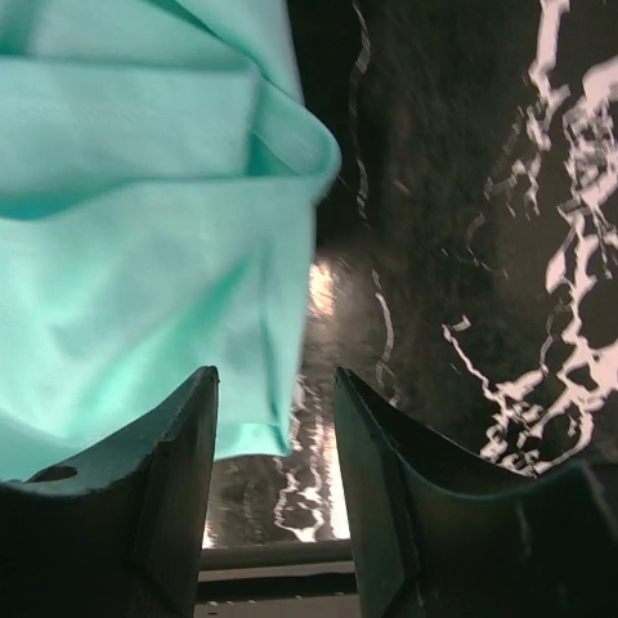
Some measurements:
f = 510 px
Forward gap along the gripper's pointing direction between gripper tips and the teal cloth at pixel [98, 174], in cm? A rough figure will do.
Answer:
5 centimeters
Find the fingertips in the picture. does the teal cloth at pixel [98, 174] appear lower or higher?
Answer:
Higher
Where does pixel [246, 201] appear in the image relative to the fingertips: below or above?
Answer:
Above
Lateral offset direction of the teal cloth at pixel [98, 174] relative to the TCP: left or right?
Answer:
Left
